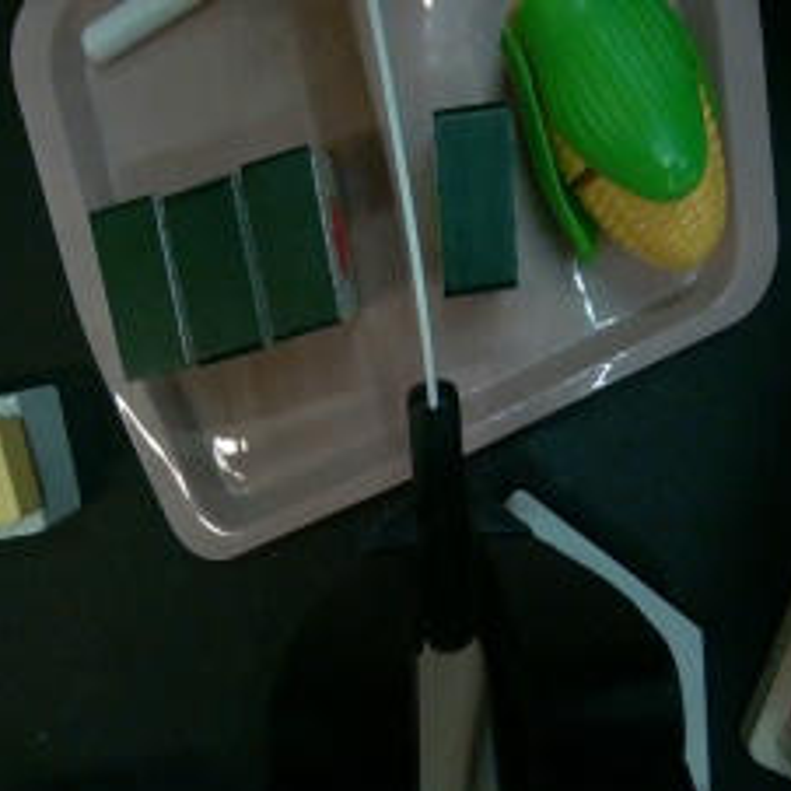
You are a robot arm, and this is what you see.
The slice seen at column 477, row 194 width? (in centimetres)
~2.0cm
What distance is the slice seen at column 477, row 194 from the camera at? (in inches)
~5.9in
